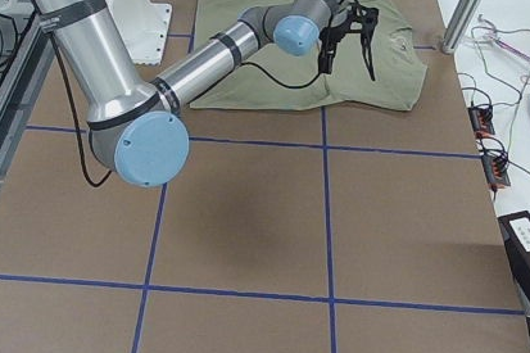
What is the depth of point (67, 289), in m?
1.020
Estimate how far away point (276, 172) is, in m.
1.192
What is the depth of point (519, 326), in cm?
97.7
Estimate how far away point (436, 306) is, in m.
1.002
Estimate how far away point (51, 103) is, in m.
1.310
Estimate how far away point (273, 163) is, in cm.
120.9
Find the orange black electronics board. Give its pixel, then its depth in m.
(481, 116), 1.376 m
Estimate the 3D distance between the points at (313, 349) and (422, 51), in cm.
95.6
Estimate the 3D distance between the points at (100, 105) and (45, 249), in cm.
54.4
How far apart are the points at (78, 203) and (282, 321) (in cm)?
55.3
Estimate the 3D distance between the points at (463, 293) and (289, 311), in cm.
37.9
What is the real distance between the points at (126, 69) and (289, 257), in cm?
59.0
